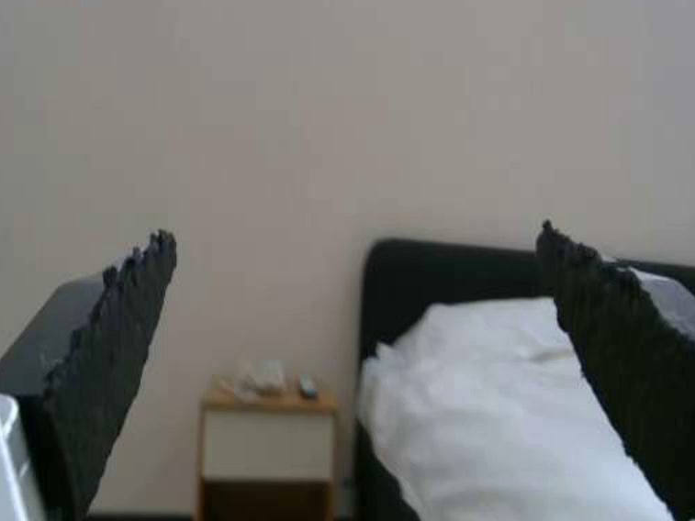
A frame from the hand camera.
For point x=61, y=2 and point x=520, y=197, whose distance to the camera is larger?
Point x=520, y=197
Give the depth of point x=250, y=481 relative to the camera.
Roughly 1.24 m
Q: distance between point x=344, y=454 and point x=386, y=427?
Roughly 0.55 m
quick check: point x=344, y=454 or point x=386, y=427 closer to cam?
Point x=386, y=427
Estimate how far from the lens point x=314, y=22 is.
Roughly 1.60 m
